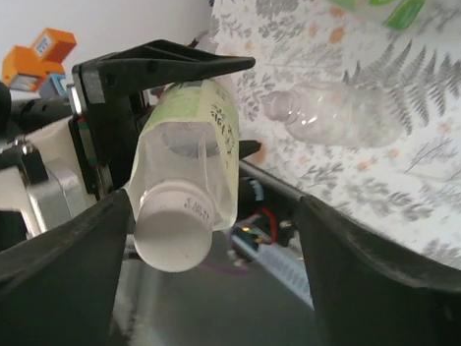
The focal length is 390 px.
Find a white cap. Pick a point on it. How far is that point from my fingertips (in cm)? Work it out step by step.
Where the fingertips would meet: at (212, 201), depth ≈ 14.9 cm
White cap: at (177, 212), depth ≈ 14.2 cm
Ahead = object depth − fingertip depth = 14.2 − 14.9 = -0.7 cm
Right of the fingertips ≈ -1.3 cm
Down from the fingertips ≈ 0.3 cm
Straight-line distance = √(ahead² + right² + down²) = √((-0.7)² + (-1.3)² + 0.3²) = 1.5 cm
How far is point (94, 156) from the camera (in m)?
0.237
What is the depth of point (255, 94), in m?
0.629
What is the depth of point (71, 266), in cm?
9.1
